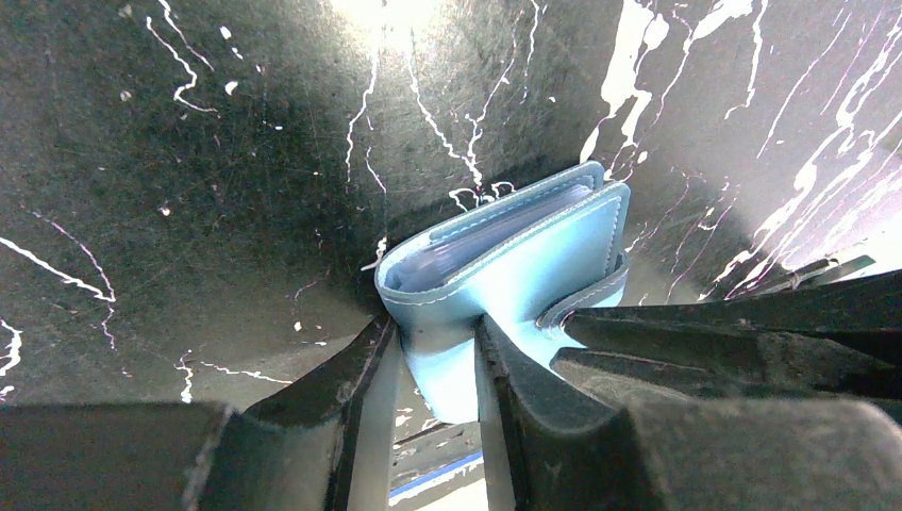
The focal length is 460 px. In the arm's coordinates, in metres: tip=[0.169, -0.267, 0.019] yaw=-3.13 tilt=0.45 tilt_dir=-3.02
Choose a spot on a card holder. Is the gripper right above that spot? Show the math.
Card holder: at (521, 261)
Going straight down, the gripper lands at: (435, 314)
Offset right in the picture ≈ 0.020 m
Offset up in the picture ≈ 0.030 m
Picture right, in the arm's axes = (cos(yaw), sin(yaw)) = (cos(-3.13), sin(-3.13)) = (-1.000, -0.012)
Picture up, in the arm's axes = (-sin(yaw), cos(yaw)) = (0.012, -1.000)
Move = offset right · picture right + offset up · picture up = 0.020 · (-1.000, -0.012) + 0.030 · (0.012, -1.000) = (-0.020, -0.030) m
Target = tip + move = (0.169, -0.267) + (-0.020, -0.030) = (0.149, -0.297) m
Distance to move = √((-0.020)² + (-0.030)²) = 0.036 m
Lined up (within 0.02 m)? 0.036 ≥ 0.02, so no
